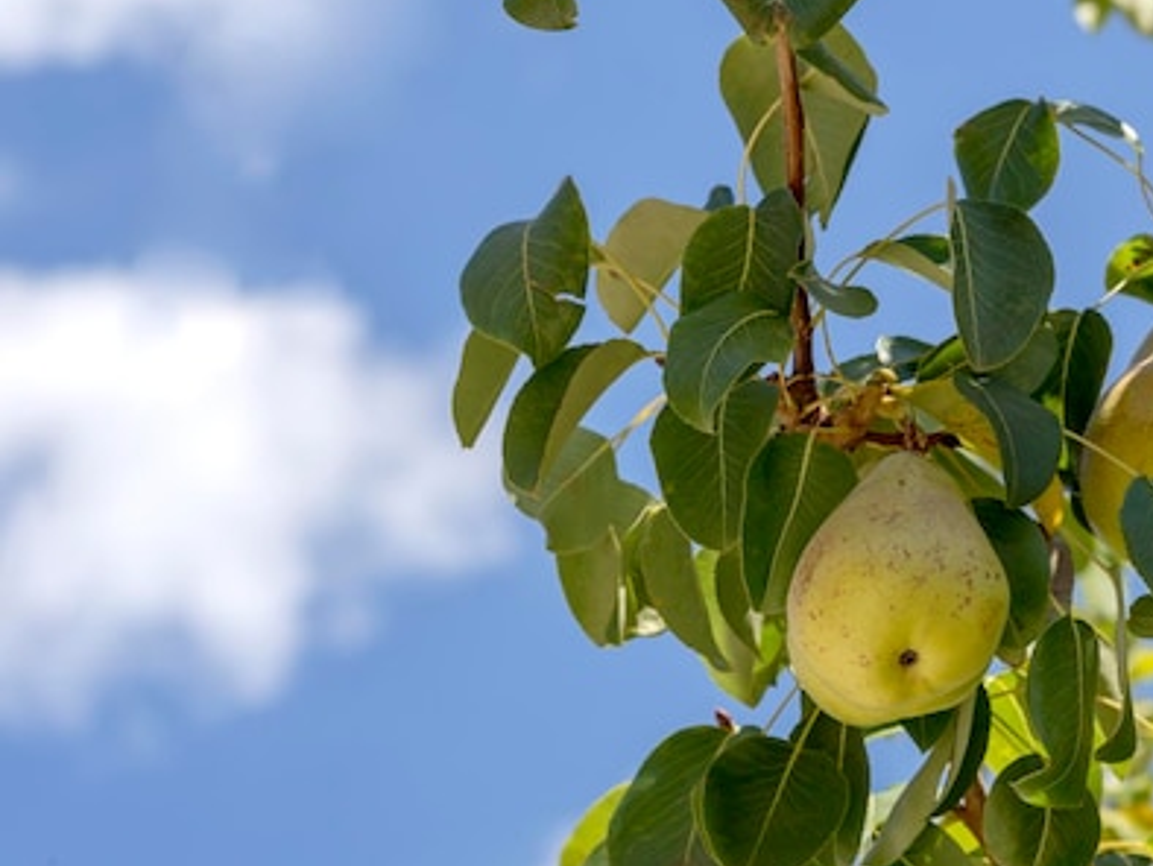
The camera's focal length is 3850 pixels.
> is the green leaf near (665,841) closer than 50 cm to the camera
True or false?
false
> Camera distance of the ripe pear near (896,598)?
From where the picture was taken, the ripe pear near (896,598) is about 113.6 cm away.
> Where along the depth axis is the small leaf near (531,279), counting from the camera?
The range from the camera to the small leaf near (531,279) is 119.4 cm.
